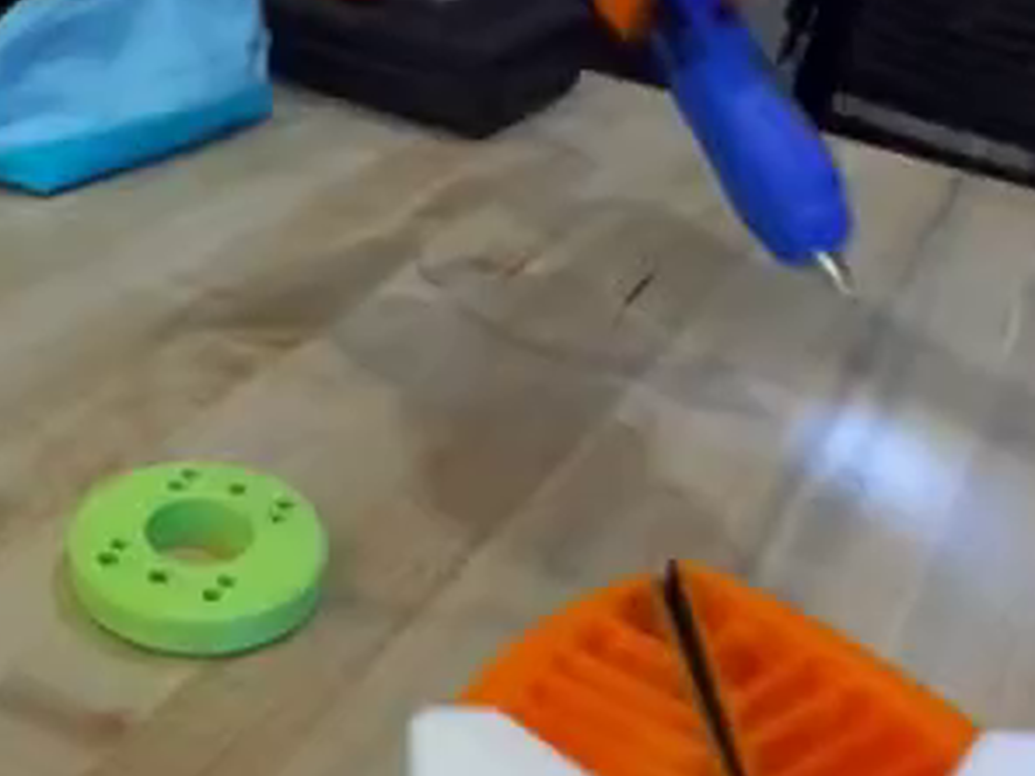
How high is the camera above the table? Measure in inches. 11.1 in.
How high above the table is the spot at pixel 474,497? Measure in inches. 0.0 in.
